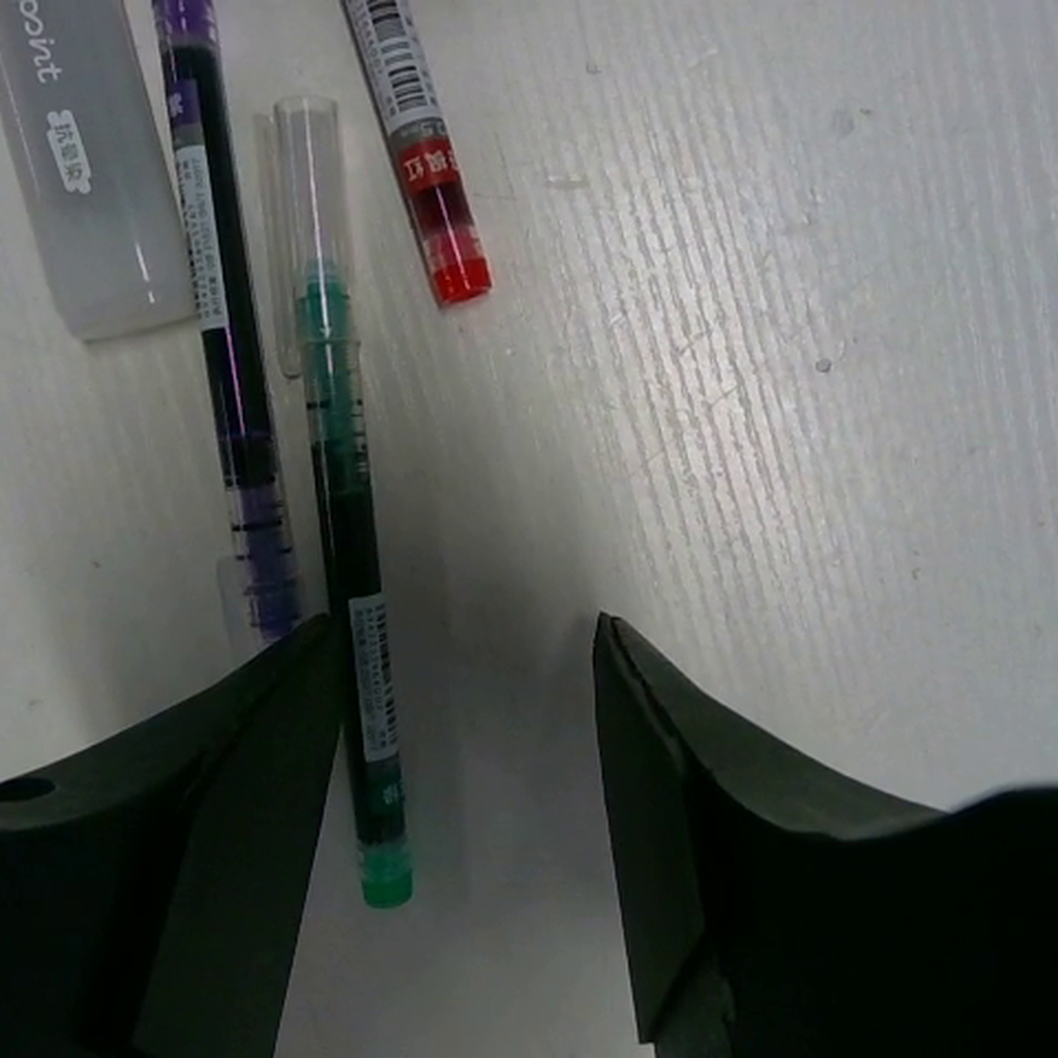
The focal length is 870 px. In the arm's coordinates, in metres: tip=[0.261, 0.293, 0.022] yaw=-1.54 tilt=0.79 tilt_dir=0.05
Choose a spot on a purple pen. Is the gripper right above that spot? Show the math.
Purple pen: at (232, 333)
Spot straight below the gripper: (471, 629)
Error right in the image ~ -0.039 m
Error up in the image ~ 0.051 m
Image right, in the arm's axes = (cos(yaw), sin(yaw)) = (cos(-1.54), sin(-1.54)) = (0.031, -1.000)
Image up, in the arm's axes = (-sin(yaw), cos(yaw)) = (1.000, 0.031)
Move = error right * image right + error up * image up = -0.039 * (0.031, -1.000) + 0.051 * (1.000, 0.031) = (0.050, 0.041) m
Target = tip + move = (0.261, 0.293) + (0.050, 0.041) = (0.311, 0.334) m
Distance to move = sqrt(0.050**2 + 0.041**2) = 0.065 m
Lined up (within 0.02 m)? 0.065 >= 0.02, so no
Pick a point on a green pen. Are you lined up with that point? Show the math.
Green pen: at (340, 574)
Spot straight below the gripper: (471, 629)
Error right in the image ~ -0.022 m
Error up in the image ~ 0.011 m
Image right, in the arm's axes = (cos(yaw), sin(yaw)) = (cos(-1.54), sin(-1.54)) = (0.031, -1.000)
Image up, in the arm's axes = (-sin(yaw), cos(yaw)) = (1.000, 0.031)
Move = error right * image right + error up * image up = -0.022 * (0.031, -1.000) + 0.011 * (1.000, 0.031) = (0.010, 0.022) m
Target = tip + move = (0.261, 0.293) + (0.010, 0.022) = (0.271, 0.315) m
Distance to move = sqrt(0.010**2 + 0.022**2) = 0.024 m
Lined up (within 0.02 m)? 0.024 >= 0.02, so no
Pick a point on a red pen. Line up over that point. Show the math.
Red pen: at (417, 155)
Spot straight below the gripper: (471, 629)
Error right in the image ~ -0.009 m
Error up in the image ~ 0.080 m
Image right, in the arm's axes = (cos(yaw), sin(yaw)) = (cos(-1.54), sin(-1.54)) = (0.031, -1.000)
Image up, in the arm's axes = (-sin(yaw), cos(yaw)) = (1.000, 0.031)
Move = error right * image right + error up * image up = -0.009 * (0.031, -1.000) + 0.080 * (1.000, 0.031) = (0.080, 0.011) m
Target = tip + move = (0.261, 0.293) + (0.080, 0.011) = (0.341, 0.304) m
Distance to move = sqrt(0.080**2 + 0.011**2) = 0.081 m
Lined up before the move (within 0.02 m)? 0.081 >= 0.02, so no
